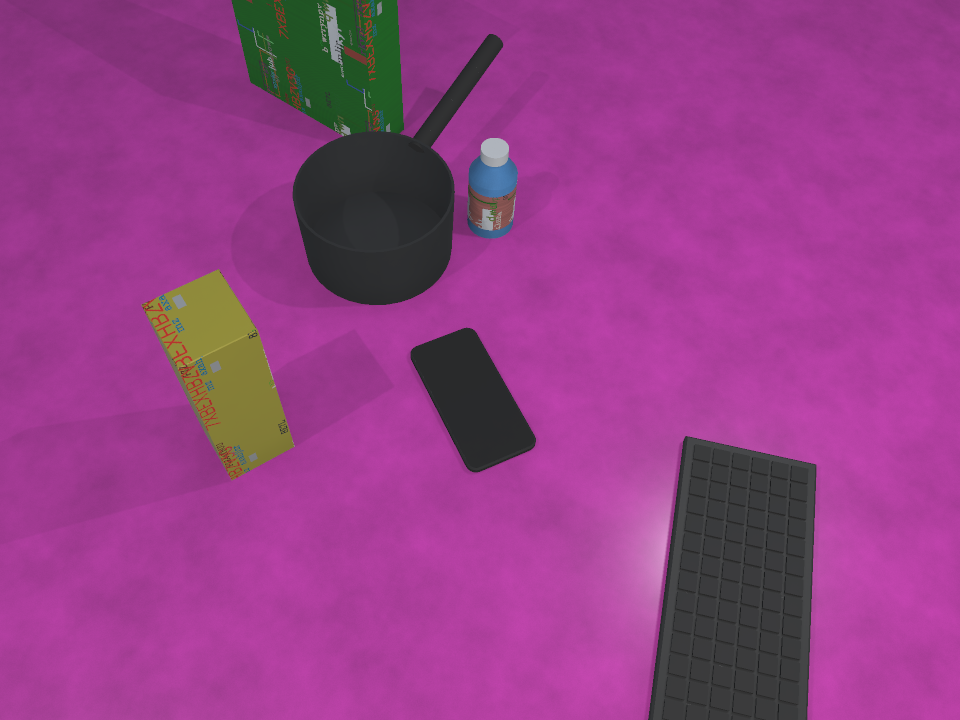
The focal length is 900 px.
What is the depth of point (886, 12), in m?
1.283
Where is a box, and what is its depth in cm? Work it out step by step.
Location: (222, 371)
Edge pixels: (185, 392), (264, 353)
Size in the image = √((264 − 185)² + (392 − 353)²) = 88 px
Physical size ≈ 6.9 cm
Distance from the camera = focal length × physical size ÷ size in the image = 900 × 6.9 ÷ 88 = 70.6 cm
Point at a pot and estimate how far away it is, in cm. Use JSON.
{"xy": [384, 203], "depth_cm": 105.9}
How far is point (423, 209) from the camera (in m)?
1.056
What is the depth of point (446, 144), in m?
1.118
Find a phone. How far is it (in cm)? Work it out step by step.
Location: (472, 400)
Edge pixels: (440, 415), (504, 382)
Size in the image = √((504 − 440)² + (415 − 382)²) = 72 px
Physical size ≈ 7.5 cm
Distance from the camera = focal length × physical size ÷ size in the image = 900 × 7.5 ÷ 72 = 93.8 cm
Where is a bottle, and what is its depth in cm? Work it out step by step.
Location: (492, 190)
Edge pixels: (468, 186), (515, 190)
Size in the image = √((515 − 468)² + (190 − 186)²) = 47 px
Physical size ≈ 5.1 cm
Distance from the camera = focal length × physical size ÷ size in the image = 900 × 5.1 ÷ 47 = 97.7 cm
